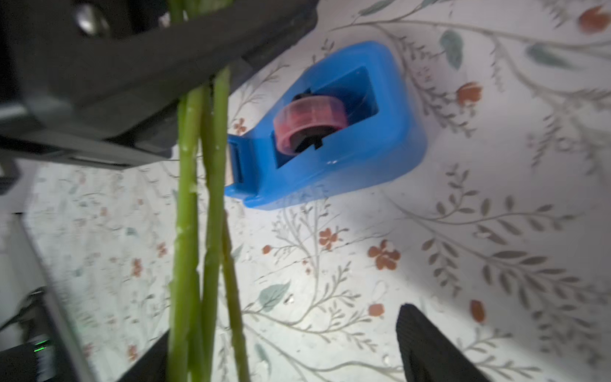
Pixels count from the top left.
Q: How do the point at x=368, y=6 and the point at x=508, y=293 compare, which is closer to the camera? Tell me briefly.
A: The point at x=508, y=293.
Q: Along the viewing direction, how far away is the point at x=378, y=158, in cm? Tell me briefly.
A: Maybe 10.9 cm.
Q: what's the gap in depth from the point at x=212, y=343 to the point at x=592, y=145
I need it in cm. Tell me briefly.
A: About 2.9 cm further away.
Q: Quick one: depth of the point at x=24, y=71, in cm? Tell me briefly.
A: About 4.9 cm from the camera.
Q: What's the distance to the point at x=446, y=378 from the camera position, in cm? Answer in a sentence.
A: The point at x=446, y=378 sits about 6.8 cm away.
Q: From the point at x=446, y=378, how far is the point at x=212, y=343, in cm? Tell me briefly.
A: Close to 6.7 cm.
